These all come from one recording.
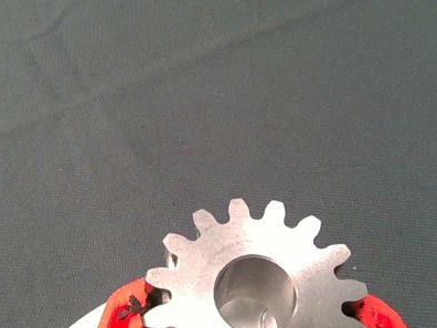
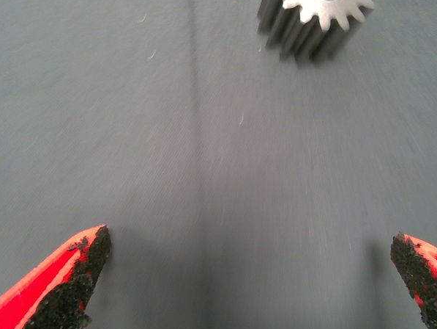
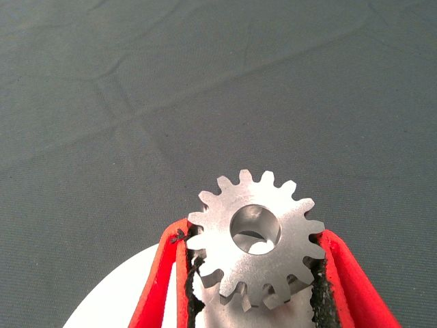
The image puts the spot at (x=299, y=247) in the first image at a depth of 0.086 metres.
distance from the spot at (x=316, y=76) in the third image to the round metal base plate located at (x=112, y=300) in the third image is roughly 0.195 metres
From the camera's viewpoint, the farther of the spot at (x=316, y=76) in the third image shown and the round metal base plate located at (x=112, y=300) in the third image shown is the spot at (x=316, y=76) in the third image shown.
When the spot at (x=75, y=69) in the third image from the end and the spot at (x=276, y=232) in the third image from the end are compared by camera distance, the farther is the spot at (x=75, y=69) in the third image from the end.
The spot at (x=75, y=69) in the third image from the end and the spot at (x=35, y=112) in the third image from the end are 0.029 metres apart.
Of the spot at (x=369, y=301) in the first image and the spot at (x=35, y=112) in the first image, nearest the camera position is the spot at (x=369, y=301) in the first image.
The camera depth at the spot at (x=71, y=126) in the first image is 0.177 metres.
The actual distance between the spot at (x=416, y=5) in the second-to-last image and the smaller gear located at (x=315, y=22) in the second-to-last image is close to 0.079 metres.
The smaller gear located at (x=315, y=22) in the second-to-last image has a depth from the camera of 0.112 metres.
